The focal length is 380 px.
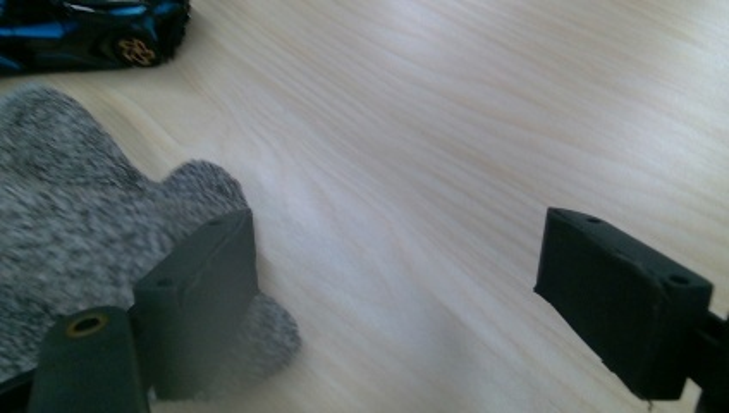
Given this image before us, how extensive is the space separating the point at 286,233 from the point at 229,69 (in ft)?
0.36

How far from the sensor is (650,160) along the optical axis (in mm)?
184

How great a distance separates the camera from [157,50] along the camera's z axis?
0.20 m

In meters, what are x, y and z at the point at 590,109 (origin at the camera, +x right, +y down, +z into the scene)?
(0.122, -0.052, 0.200)

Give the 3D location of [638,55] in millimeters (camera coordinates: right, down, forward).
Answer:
(163, -89, 221)

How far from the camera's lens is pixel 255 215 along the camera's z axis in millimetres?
168

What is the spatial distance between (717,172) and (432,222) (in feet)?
0.47

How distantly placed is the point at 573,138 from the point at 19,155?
0.816 feet

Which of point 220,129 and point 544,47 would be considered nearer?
point 220,129

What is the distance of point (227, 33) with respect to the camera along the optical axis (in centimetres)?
22.7

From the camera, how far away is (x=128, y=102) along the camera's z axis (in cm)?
19.9

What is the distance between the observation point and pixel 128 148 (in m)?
0.18

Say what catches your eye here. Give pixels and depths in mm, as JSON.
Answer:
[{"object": "grey sock", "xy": [78, 224], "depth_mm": 121}]

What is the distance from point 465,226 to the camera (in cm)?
16.6

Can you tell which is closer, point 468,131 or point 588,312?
point 588,312

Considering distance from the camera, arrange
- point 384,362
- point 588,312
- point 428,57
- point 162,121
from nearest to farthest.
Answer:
point 588,312, point 384,362, point 162,121, point 428,57

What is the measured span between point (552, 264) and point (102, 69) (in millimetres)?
245

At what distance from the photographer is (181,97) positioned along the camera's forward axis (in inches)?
7.93
